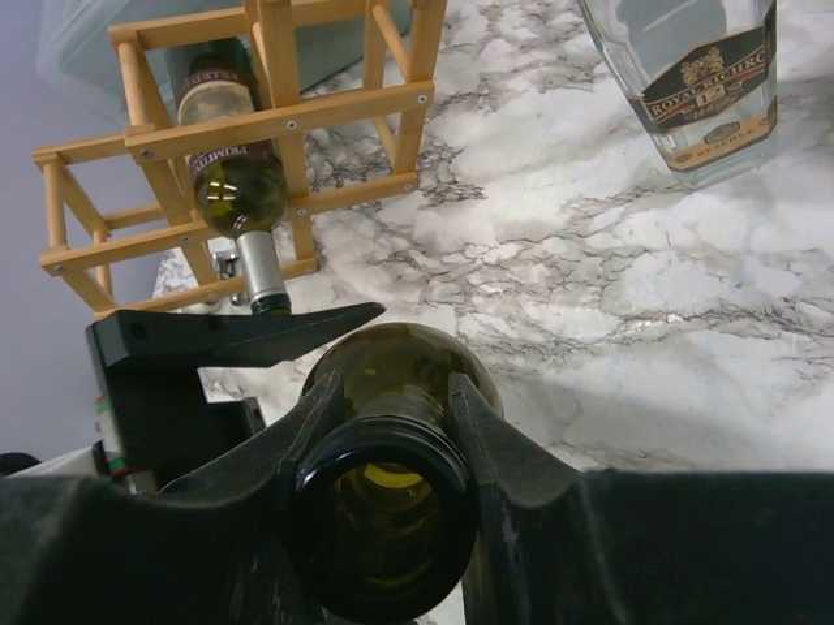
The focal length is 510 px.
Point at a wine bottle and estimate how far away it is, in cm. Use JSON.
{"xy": [383, 514], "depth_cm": 10.0}
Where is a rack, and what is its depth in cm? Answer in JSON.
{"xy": [158, 143], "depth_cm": 35.8}
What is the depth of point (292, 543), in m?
0.083
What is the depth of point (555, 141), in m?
0.424
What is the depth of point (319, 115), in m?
0.386
